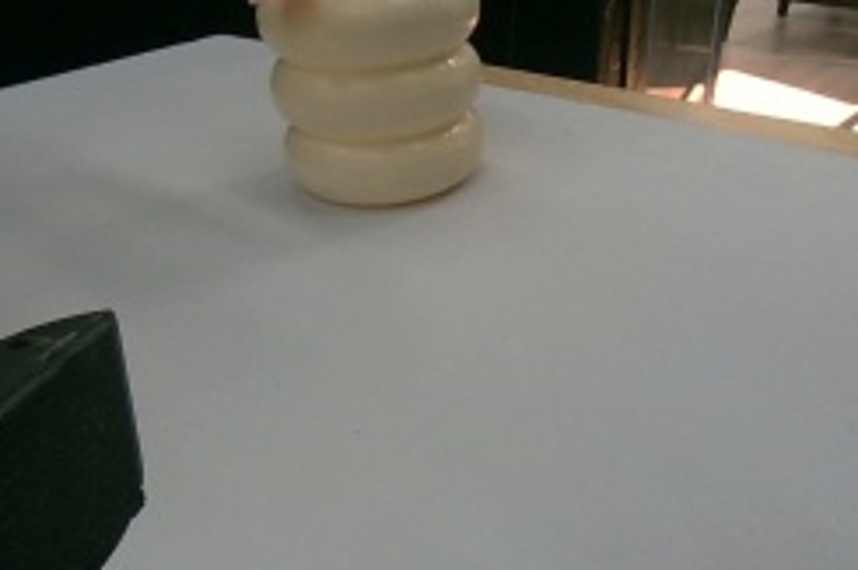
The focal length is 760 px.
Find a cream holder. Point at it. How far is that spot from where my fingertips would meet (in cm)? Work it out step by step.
Where the fingertips would meet: pixel (517, 393), depth ≈ 11.2 cm
Cream holder: pixel (369, 26), depth ≈ 32.0 cm
Ahead = object depth − fingertip depth = 32.0 − 11.2 = 20.8 cm
Right of the fingertips ≈ -4.6 cm
Down from the fingertips ≈ -14.3 cm
Distance = √(ahead² + right² + down²) = √(20.8² + (-4.6)² + (-14.3)²) = 25.7 cm
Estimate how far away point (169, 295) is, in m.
0.314
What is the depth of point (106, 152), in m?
0.463
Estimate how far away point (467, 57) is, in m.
0.356
